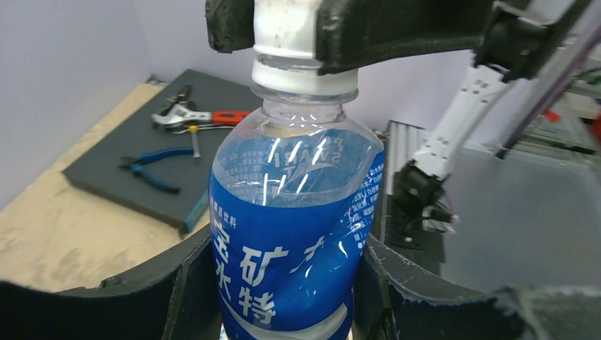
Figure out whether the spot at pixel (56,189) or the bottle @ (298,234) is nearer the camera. The bottle @ (298,234)
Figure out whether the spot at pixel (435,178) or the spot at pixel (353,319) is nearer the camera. The spot at pixel (353,319)
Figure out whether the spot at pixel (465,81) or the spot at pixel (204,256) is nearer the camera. The spot at pixel (204,256)
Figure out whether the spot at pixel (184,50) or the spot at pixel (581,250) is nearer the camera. The spot at pixel (581,250)
